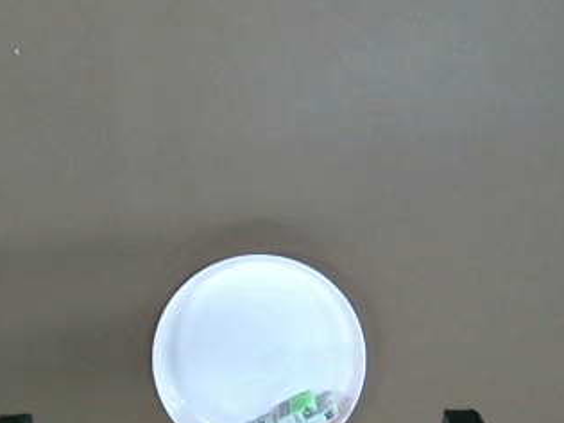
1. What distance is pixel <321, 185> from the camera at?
23.9 inches
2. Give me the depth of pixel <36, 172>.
23.9 inches
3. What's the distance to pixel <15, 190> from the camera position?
24.0 inches
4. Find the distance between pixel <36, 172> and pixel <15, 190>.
1.0 inches
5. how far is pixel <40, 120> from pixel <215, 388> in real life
11.1 inches
